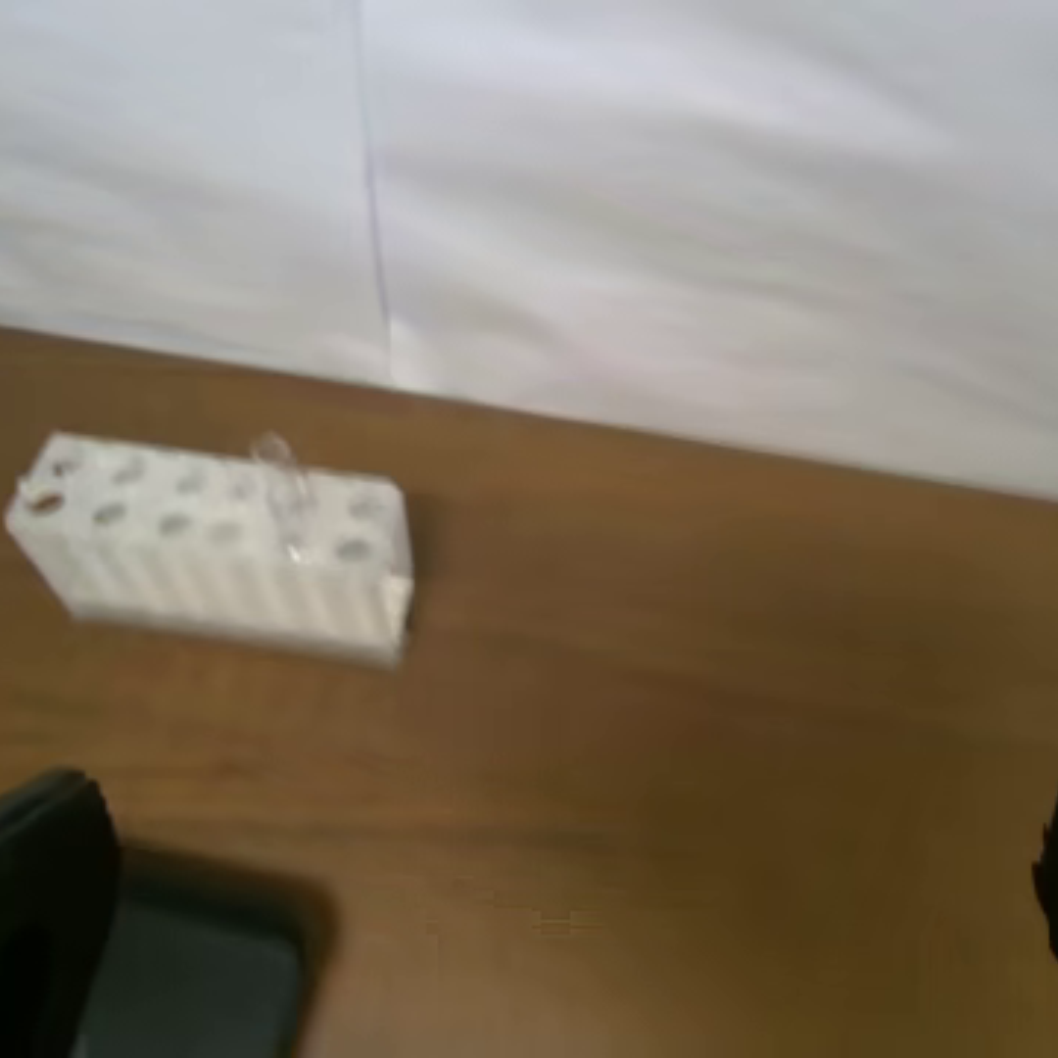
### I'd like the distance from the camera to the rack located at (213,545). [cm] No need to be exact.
45

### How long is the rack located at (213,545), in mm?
193

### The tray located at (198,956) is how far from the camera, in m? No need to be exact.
0.42

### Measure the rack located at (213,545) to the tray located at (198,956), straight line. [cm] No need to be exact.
18

